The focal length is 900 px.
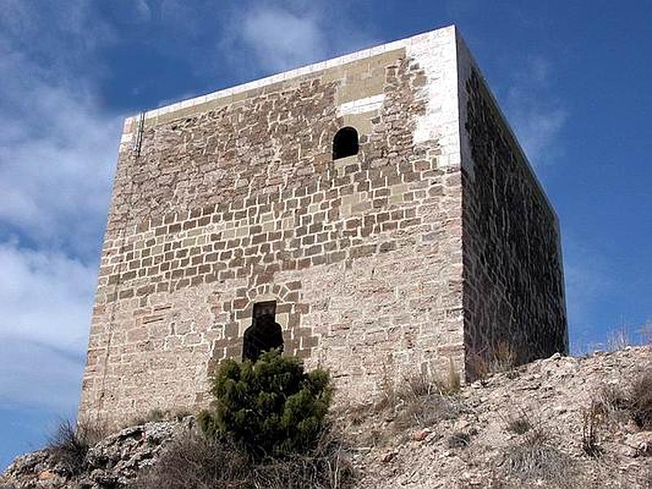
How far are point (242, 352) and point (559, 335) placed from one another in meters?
6.95

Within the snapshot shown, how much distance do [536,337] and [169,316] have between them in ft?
20.7

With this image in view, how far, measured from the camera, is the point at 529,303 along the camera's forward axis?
50.2 ft

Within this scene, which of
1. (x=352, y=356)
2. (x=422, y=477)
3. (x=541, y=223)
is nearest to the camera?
(x=422, y=477)

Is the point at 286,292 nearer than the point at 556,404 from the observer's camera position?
No

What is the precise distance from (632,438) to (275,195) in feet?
23.0

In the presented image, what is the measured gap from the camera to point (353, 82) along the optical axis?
14.2m

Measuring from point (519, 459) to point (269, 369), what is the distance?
3268 millimetres

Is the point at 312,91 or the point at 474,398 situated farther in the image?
the point at 312,91

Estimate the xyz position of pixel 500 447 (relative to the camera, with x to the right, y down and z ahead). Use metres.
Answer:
(1.79, 2.09, 9.24)

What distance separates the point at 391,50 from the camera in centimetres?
1408

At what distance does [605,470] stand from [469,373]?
11.1 feet

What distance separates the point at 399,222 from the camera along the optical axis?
42.1 feet

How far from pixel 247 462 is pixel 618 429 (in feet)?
13.3

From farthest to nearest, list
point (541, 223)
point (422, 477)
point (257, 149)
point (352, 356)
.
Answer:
point (541, 223) → point (257, 149) → point (352, 356) → point (422, 477)

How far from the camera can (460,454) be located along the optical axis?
9.37m

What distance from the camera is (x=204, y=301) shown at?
45.4 feet

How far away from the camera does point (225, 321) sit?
1354 cm

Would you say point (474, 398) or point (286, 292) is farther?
point (286, 292)

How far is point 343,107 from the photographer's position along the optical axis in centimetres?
1409

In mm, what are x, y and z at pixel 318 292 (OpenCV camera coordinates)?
(-112, 689, 12961)

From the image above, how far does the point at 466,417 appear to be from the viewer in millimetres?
10133

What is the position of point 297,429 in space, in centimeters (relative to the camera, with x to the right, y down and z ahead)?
(-32, 210, 1019)
